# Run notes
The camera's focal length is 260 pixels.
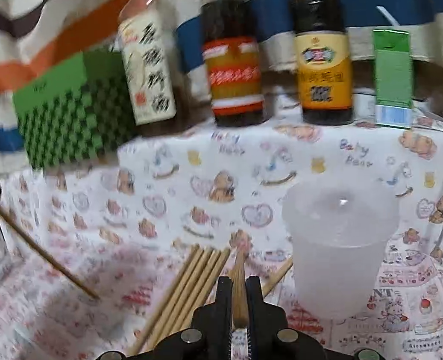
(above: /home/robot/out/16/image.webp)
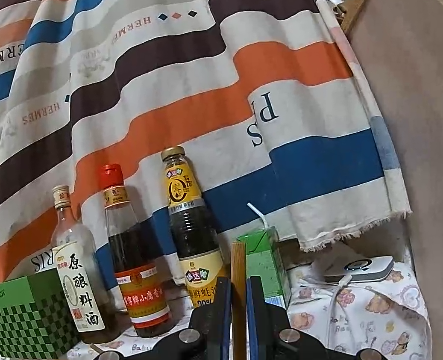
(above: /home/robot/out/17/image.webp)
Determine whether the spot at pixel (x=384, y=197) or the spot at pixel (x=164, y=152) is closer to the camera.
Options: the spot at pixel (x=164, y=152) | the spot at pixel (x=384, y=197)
the spot at pixel (x=384, y=197)
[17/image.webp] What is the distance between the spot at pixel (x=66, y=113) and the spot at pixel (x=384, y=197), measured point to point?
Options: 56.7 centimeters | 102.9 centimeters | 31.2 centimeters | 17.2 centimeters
56.7 centimeters
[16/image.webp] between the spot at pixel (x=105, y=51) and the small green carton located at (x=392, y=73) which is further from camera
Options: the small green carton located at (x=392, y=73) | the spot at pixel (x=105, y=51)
the spot at pixel (x=105, y=51)
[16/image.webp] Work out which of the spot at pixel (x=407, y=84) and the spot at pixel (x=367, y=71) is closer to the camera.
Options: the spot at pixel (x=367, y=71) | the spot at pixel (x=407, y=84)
the spot at pixel (x=407, y=84)
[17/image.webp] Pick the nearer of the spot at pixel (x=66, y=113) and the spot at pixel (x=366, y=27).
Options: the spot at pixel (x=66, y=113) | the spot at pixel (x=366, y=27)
the spot at pixel (x=366, y=27)
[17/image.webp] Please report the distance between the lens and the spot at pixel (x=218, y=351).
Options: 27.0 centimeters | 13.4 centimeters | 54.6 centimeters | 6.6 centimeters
6.6 centimeters
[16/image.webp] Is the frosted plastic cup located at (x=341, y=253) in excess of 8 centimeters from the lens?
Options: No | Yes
Yes
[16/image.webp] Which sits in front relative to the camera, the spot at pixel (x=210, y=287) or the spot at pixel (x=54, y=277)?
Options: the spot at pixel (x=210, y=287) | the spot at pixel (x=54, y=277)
the spot at pixel (x=210, y=287)
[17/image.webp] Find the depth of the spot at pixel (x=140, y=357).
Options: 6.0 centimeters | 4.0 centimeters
6.0 centimeters
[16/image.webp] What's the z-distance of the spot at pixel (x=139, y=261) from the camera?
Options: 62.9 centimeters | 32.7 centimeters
32.7 centimeters
